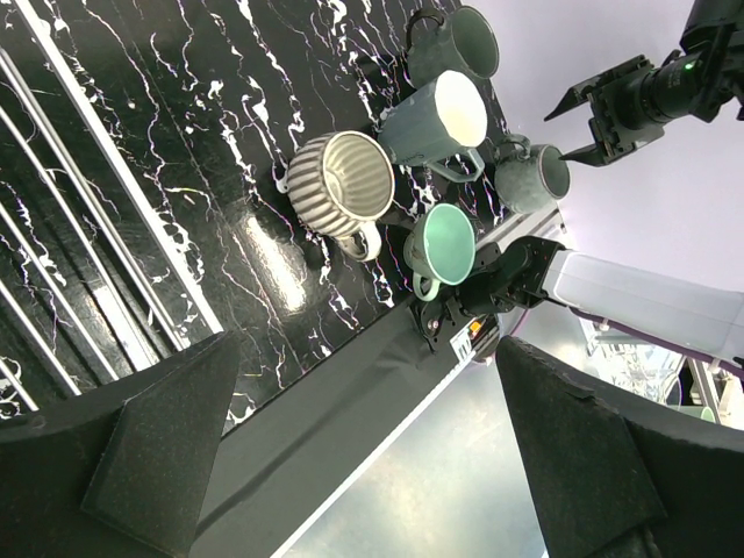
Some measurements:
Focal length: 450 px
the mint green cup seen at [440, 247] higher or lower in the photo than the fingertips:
Higher
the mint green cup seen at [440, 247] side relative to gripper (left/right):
Right
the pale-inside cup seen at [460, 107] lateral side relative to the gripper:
Right
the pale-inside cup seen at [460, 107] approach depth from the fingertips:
37.7 centimetres
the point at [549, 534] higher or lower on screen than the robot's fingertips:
Lower
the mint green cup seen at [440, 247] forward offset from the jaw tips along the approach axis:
30.9 centimetres
